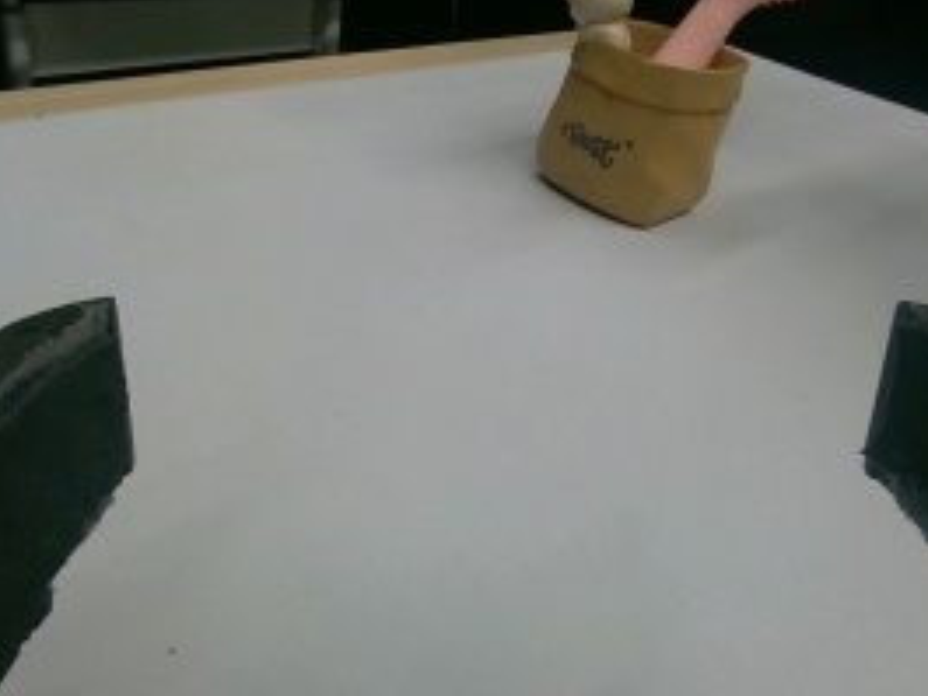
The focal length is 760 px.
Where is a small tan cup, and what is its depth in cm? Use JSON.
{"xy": [639, 113], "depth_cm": 33.1}
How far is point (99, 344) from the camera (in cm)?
7.9
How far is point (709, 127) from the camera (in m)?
0.338
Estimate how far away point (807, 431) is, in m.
0.250
